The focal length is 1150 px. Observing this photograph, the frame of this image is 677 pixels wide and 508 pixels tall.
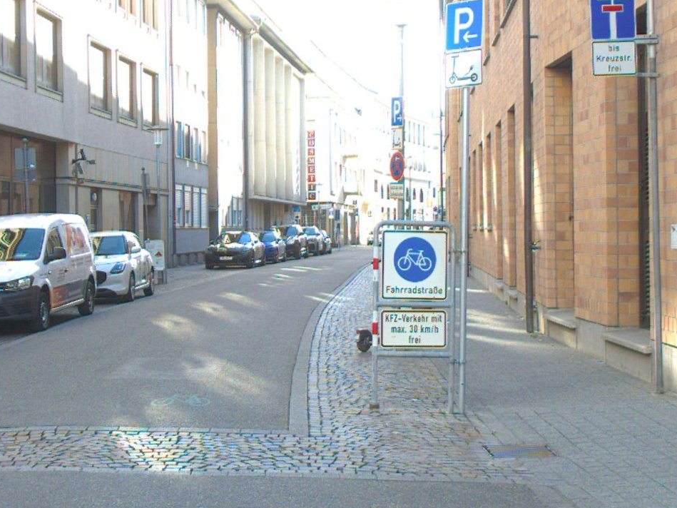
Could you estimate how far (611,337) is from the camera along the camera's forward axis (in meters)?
12.7

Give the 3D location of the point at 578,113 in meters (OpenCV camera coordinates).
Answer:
(2.93, -1.64, 14.26)

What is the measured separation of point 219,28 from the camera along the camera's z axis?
178ft

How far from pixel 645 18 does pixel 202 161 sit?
4081 cm

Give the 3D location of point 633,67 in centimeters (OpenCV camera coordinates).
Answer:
(326, -197, 1294)

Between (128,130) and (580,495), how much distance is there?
3316 cm

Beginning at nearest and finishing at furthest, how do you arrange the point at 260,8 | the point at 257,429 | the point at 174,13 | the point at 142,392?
the point at 257,429 < the point at 142,392 < the point at 174,13 < the point at 260,8

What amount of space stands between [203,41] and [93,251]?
30931 mm

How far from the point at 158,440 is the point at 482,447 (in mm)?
2441

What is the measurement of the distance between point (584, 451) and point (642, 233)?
4945 mm

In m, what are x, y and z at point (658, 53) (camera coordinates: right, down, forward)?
(2.95, -1.77, 10.81)

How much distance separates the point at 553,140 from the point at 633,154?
3044 millimetres

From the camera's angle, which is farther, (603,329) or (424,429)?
(603,329)

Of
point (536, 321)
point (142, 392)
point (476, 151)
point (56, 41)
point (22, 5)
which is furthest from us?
point (476, 151)

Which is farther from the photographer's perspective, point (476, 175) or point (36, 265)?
point (476, 175)

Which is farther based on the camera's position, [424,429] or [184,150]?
[184,150]

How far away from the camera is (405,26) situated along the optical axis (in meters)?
16.9

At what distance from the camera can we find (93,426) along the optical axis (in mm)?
9087

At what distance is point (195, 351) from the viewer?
14.5 metres

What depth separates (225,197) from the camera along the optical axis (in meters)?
55.5

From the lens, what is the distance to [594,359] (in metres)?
13.4

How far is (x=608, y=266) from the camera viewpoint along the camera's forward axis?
13.1 metres

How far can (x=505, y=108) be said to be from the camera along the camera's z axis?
22.7 metres
